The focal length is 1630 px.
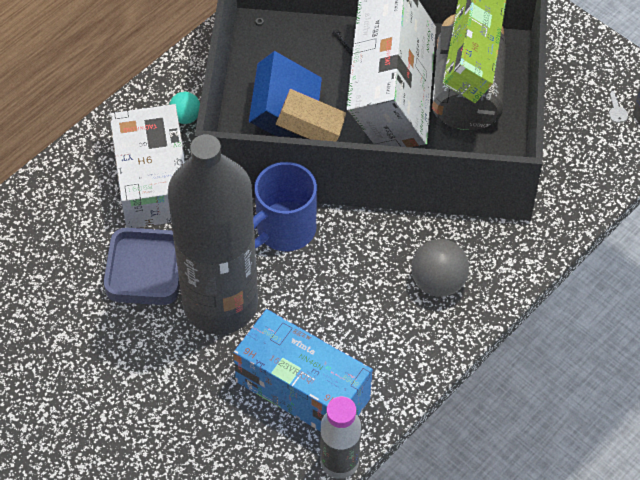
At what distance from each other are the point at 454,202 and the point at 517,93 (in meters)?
0.203

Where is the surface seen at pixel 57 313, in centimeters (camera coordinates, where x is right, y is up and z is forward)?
(-30.4, -8.5, 189.3)

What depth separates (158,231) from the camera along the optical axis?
1931mm

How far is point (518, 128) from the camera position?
2.032 m

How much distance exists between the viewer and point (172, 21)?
2.295 meters

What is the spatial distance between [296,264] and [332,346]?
17.0 cm

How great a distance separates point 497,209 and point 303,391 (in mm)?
358

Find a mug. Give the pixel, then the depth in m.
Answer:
(285,195), 1.960 m

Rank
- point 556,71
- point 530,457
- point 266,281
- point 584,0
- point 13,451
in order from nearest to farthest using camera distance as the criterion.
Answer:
point 13,451 → point 266,281 → point 556,71 → point 530,457 → point 584,0

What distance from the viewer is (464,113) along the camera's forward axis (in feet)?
6.545

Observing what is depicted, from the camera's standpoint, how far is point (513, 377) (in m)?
2.587

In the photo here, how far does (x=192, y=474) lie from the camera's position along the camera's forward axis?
5.860 ft

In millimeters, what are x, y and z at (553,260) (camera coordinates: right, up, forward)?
(276, -24, 1934)

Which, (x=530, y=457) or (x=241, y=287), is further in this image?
(x=530, y=457)

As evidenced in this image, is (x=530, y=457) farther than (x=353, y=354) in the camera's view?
Yes

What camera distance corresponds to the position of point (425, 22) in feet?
6.729

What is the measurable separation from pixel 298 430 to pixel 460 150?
0.427 meters

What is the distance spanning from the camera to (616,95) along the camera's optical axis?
2064mm
